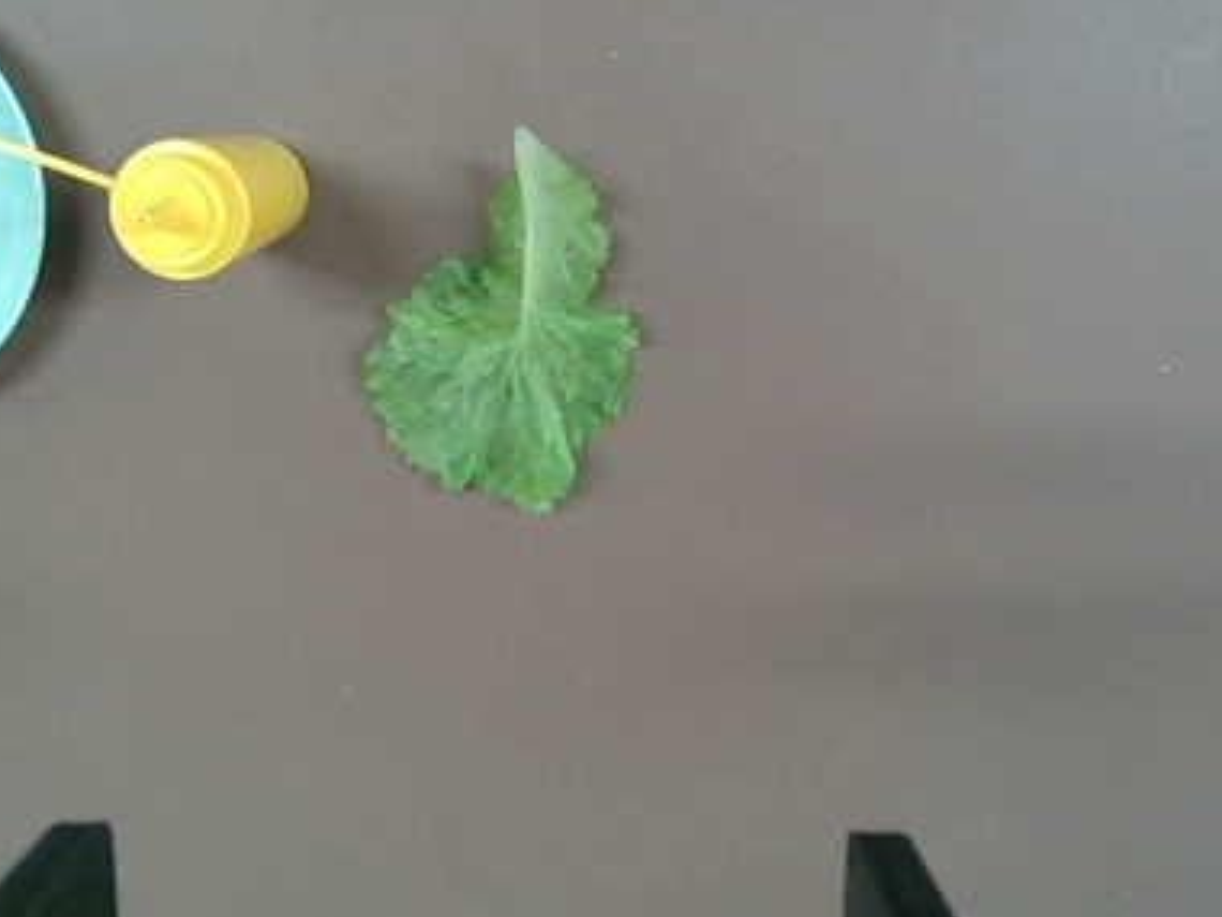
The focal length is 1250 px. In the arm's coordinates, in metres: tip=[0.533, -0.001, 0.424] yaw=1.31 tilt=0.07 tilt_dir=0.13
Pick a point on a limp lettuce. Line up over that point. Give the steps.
Limp lettuce: at (509, 342)
Going straight down, the gripper lands at: (516, 376)
Gap right in the picture ~ -0.003 m
Gap up in the picture ~ 0.016 m
Picture right, in the arm's axes = (cos(yaw), sin(yaw)) = (cos(1.31), sin(1.31)) = (0.258, 0.966)
Picture up, in the arm's axes = (-sin(yaw), cos(yaw)) = (-0.966, 0.258)
Move = gap right * picture right + gap up * picture up = -0.003 * (0.258, 0.966) + 0.016 * (-0.966, 0.258) = (-0.016, 0.001) m
Goal = tip + move = (0.533, -0.001) + (-0.016, 0.001) = (0.517, 0.000) m
Length of the move = sqrt((-0.016)**2 + 0.001**2) = 0.016 m
Lined up before the move (within 0.02 m)? 0.016 < 0.02, so yes
